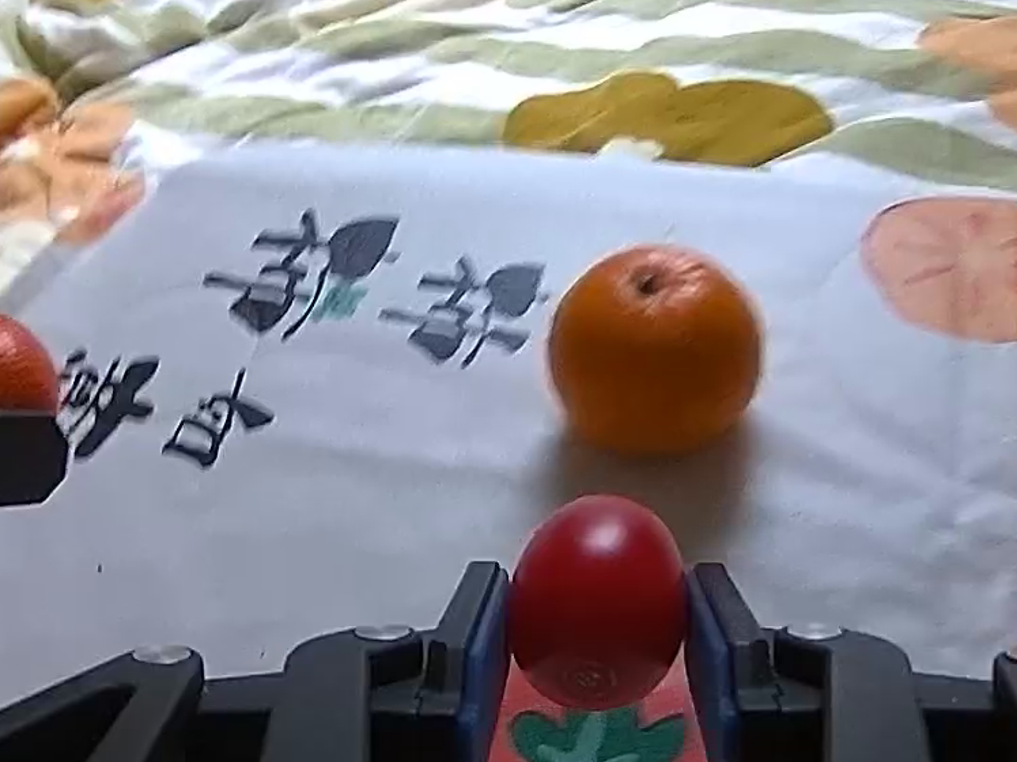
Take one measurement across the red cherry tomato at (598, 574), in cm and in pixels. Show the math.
True span ≈ 3.1 cm
Edges: (598, 495), (598, 711)
Apparent span = 711 - 495 = 216 px
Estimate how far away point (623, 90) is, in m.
0.812
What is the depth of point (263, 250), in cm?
37.1
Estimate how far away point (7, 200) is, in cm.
82.8
